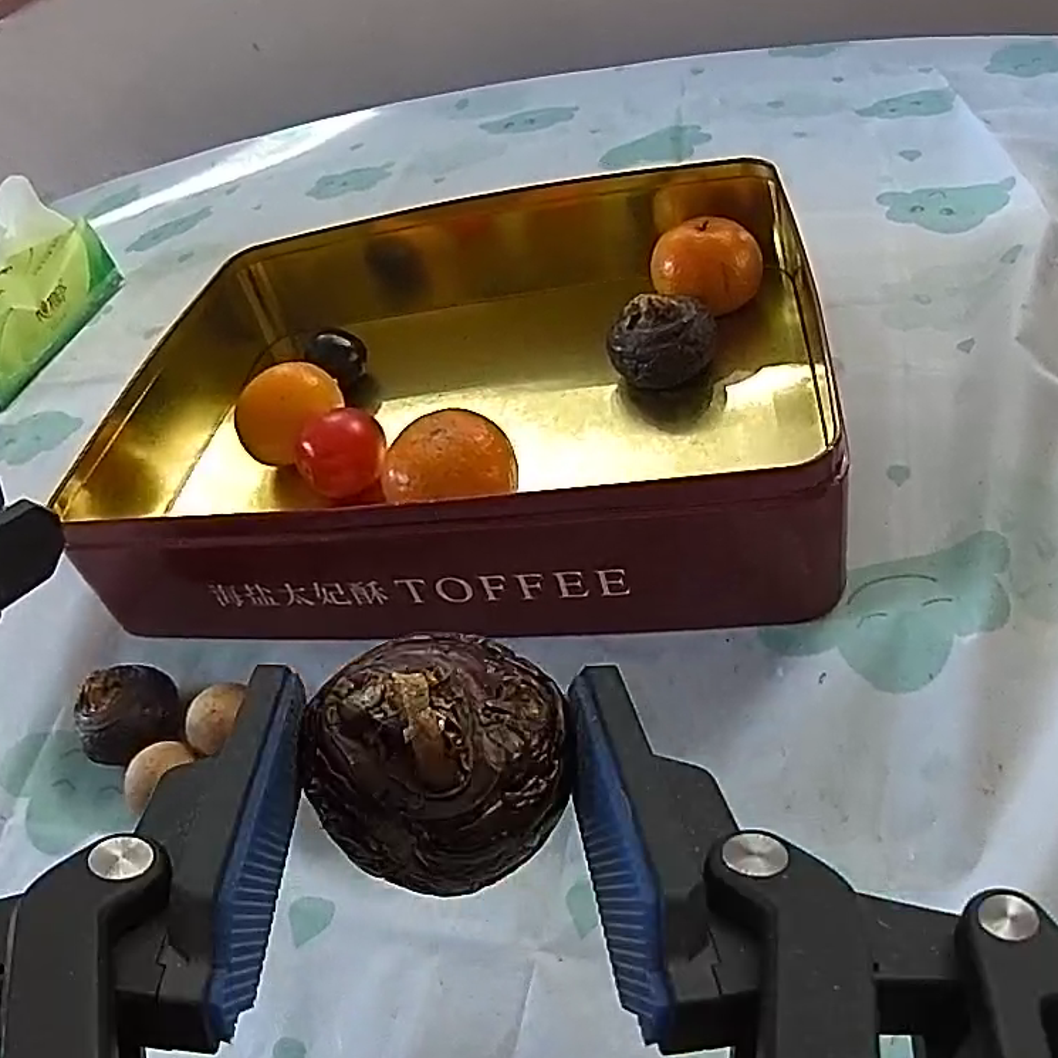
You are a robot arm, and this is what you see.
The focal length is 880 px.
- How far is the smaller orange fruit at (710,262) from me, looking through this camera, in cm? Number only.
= 29.5
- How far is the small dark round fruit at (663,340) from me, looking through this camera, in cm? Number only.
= 27.8
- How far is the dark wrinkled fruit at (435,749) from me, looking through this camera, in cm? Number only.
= 10.2
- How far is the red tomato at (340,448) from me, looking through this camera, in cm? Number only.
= 28.6
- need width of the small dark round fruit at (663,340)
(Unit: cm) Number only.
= 3.6
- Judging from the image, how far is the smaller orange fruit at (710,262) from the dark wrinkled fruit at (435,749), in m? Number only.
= 0.242
